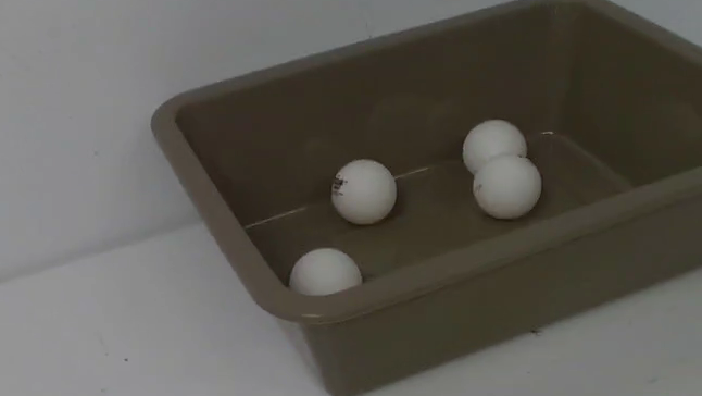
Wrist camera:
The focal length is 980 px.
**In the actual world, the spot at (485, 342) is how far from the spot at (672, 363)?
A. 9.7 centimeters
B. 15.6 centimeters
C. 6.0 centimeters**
A.

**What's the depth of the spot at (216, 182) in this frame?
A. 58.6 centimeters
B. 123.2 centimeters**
A.

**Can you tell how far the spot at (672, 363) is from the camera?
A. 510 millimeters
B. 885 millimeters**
A.

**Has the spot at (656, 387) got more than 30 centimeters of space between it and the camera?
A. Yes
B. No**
A.

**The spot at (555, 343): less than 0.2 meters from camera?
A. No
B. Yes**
A.

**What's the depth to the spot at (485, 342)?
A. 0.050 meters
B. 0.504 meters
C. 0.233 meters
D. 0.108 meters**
B.

